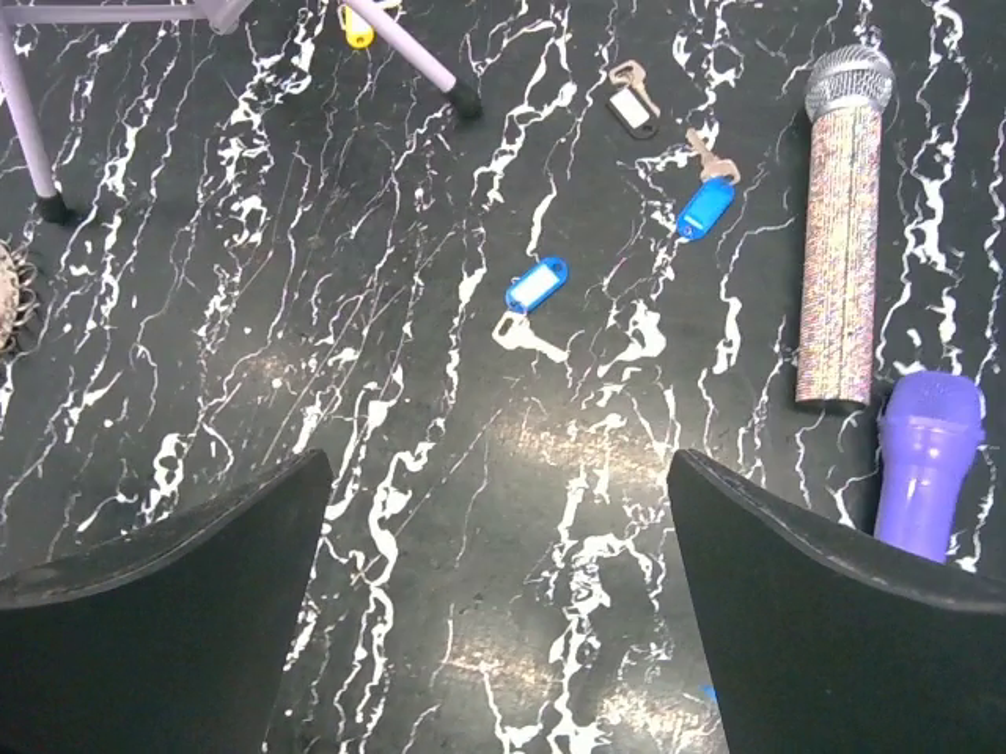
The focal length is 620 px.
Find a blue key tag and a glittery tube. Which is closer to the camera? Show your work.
Blue key tag: at (550, 274), depth ≈ 42.3 cm
Glittery tube: at (840, 266), depth ≈ 36.2 cm
Depths: 36.2 < 42.3
Answer: glittery tube
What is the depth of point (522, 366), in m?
0.415
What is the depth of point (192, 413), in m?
0.446
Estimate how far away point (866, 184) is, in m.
0.366
